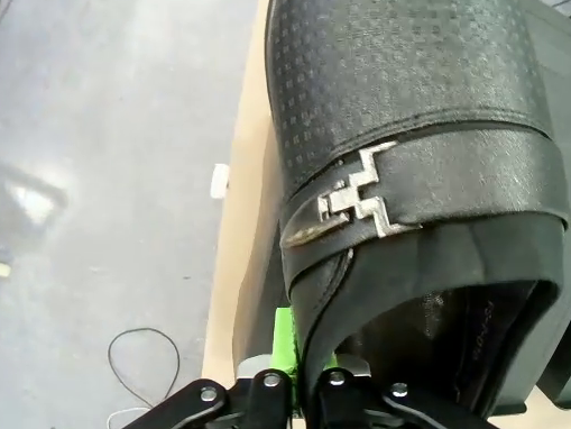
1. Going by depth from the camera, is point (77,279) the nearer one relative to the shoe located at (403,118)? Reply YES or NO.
NO
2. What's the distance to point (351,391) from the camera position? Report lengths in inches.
I'd estimate 3.9 in.
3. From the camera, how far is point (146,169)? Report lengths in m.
Looks like 1.084 m.
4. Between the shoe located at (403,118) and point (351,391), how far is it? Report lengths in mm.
The distance is about 71 mm.
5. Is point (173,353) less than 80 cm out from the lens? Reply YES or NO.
NO
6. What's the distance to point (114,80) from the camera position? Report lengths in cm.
Maybe 105.9 cm.
